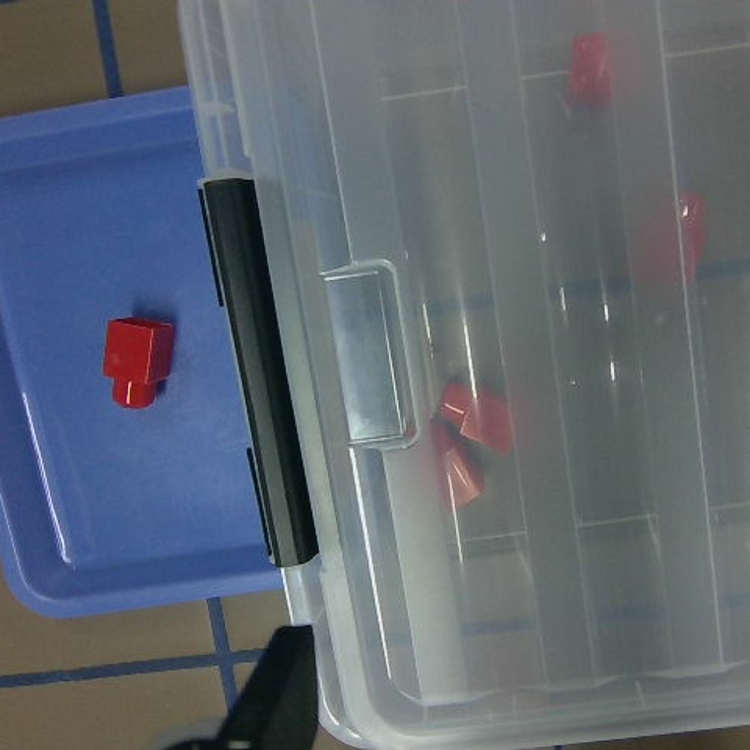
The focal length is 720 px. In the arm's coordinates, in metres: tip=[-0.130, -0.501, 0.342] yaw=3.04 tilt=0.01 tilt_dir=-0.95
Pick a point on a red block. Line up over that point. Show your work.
Red block: at (135, 360)
Spot straight below the gripper: (501, 409)
Error right in the image: about -0.236 m
Error up in the image: about 0.040 m
Image right, in the arm's axes = (cos(yaw), sin(yaw)) = (cos(3.04), sin(3.04)) = (-0.995, 0.101)
Image up, in the arm's axes = (-sin(yaw), cos(yaw)) = (-0.101, -0.995)
Move = error right * image right + error up * image up = -0.236 * (-0.995, 0.101) + 0.040 * (-0.101, -0.995) = (0.231, -0.064) m
New position = tip + move = (-0.130, -0.501) + (0.231, -0.064) = (0.101, -0.565) m
Length of the move = sqrt(0.231^2 + (-0.064)^2) = 0.240 m
Already lined up (within 0.02 m)? 0.240 >= 0.02, so no
